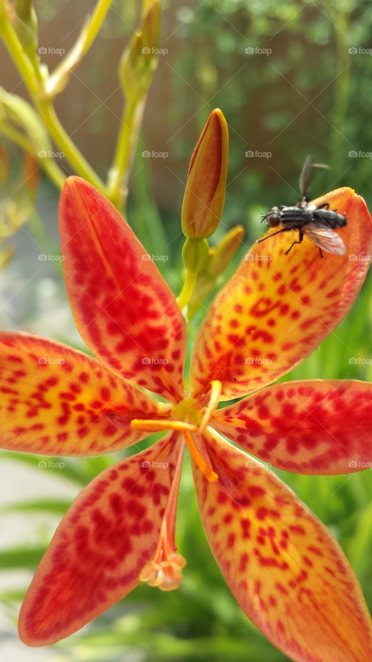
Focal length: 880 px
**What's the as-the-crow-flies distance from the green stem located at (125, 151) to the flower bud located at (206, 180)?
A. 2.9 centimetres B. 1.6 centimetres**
A. 2.9 centimetres

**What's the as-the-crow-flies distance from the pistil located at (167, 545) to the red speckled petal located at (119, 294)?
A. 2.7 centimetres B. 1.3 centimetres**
A. 2.7 centimetres

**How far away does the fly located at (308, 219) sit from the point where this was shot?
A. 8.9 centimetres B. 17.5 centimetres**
A. 8.9 centimetres

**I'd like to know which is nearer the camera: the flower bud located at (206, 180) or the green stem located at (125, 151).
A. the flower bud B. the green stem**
A. the flower bud

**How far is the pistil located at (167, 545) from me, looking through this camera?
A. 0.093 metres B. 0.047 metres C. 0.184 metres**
A. 0.093 metres

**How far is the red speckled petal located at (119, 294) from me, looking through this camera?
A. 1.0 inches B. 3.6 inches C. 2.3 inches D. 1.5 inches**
B. 3.6 inches

